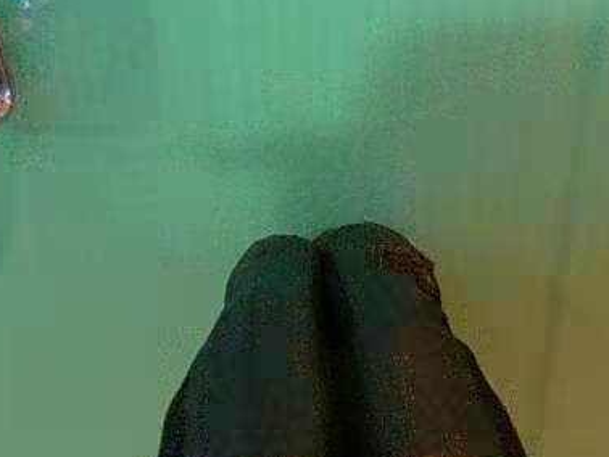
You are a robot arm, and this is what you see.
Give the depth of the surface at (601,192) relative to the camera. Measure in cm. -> 9.2
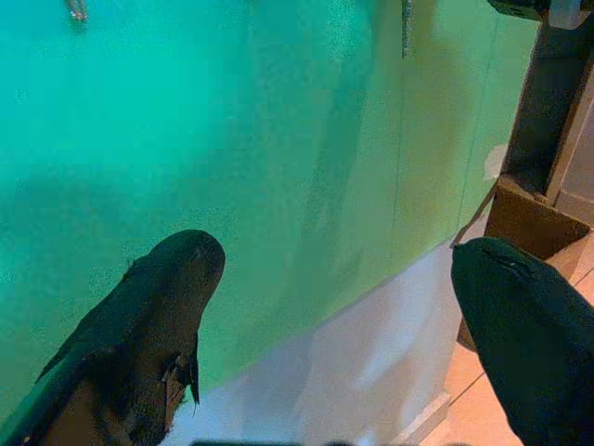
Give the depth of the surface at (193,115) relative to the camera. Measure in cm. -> 17.8
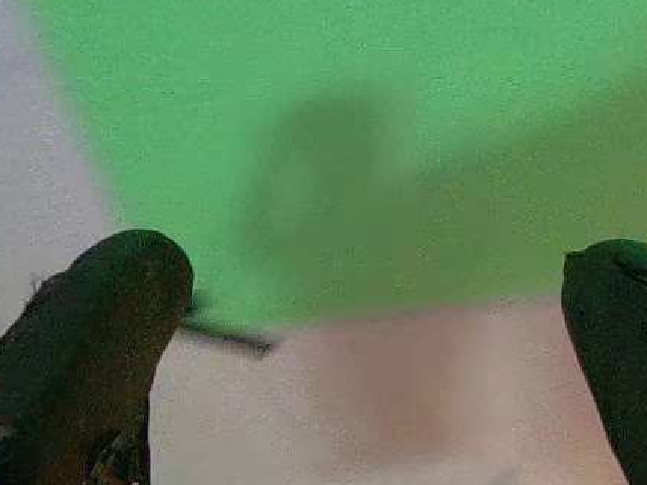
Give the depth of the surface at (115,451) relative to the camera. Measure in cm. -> 7.7
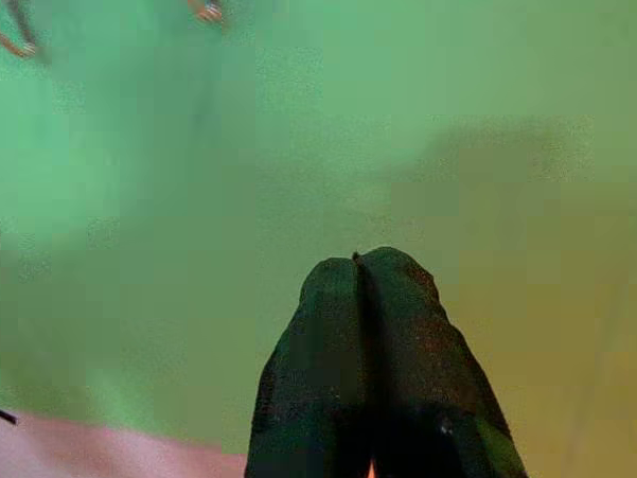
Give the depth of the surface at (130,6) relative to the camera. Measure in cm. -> 13.8
